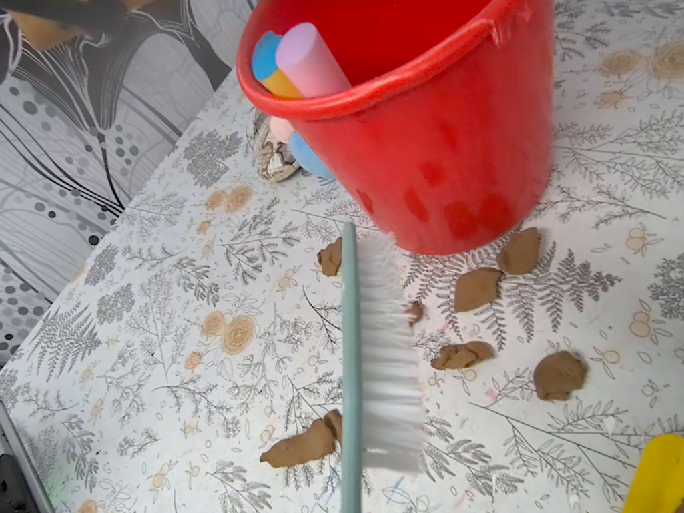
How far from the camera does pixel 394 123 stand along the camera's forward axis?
9.88 inches

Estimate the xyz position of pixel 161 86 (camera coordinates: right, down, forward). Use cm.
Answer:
(-28.3, -24.5, 74.0)

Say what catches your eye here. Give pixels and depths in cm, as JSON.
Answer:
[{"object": "teal brush", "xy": [386, 350], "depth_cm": 11.6}]

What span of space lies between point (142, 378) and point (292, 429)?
20.9 centimetres

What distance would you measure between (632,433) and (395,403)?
0.22m

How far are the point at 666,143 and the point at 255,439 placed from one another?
0.38m

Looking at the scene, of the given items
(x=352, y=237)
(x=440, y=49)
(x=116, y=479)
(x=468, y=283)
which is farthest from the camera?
(x=116, y=479)

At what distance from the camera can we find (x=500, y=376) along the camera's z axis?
0.990ft

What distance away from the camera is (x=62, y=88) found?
648mm

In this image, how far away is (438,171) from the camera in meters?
0.28

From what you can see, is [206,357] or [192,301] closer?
[206,357]

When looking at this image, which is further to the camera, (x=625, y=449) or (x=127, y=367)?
(x=127, y=367)

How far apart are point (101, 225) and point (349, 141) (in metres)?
0.60

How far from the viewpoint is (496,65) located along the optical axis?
237 millimetres

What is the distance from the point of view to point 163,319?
506 millimetres

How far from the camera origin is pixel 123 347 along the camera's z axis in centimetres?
51.4

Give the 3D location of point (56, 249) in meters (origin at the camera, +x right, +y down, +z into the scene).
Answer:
(-0.432, -0.006, 0.692)

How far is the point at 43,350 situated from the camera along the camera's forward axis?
23.16 inches
